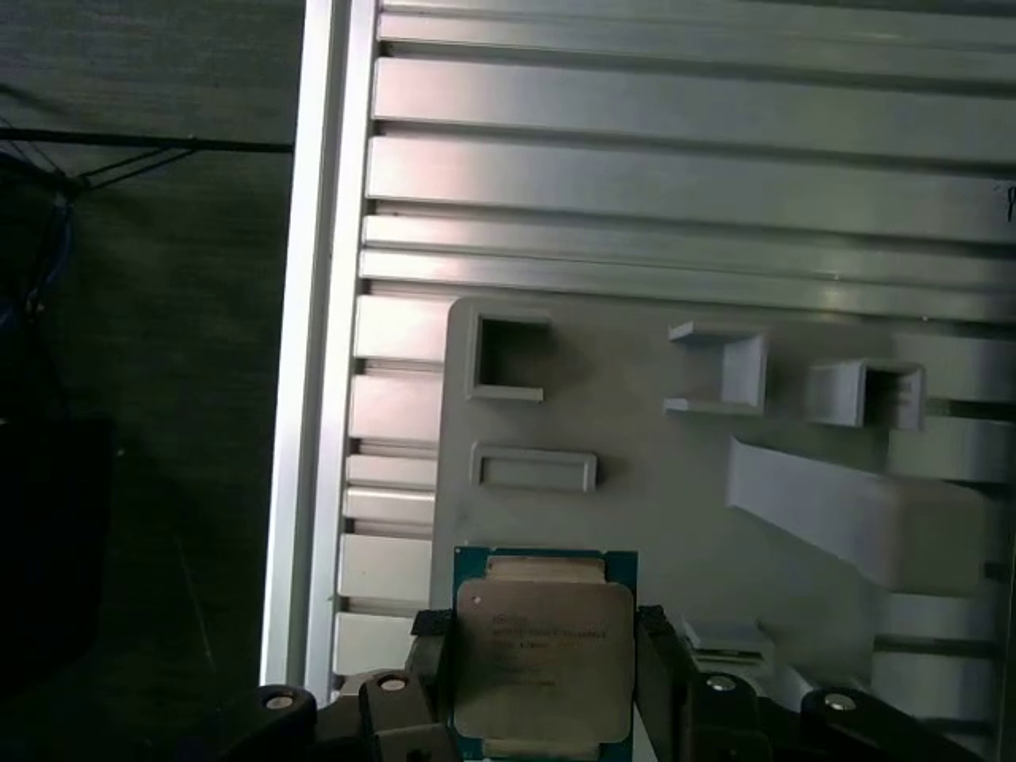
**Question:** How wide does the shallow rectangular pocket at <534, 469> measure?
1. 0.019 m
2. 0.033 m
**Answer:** 1

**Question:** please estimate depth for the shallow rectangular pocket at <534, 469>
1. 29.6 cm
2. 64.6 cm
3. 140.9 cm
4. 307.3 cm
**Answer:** 1

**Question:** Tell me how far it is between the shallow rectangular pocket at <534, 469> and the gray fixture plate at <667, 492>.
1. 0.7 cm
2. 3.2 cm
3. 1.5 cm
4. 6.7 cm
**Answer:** 4

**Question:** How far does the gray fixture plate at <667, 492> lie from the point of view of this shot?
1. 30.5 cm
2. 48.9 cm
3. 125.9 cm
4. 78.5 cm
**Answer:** 1

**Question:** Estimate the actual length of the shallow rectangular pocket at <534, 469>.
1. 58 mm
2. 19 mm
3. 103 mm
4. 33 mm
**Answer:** 1

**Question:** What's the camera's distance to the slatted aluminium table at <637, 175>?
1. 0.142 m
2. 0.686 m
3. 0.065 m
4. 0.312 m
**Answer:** 4

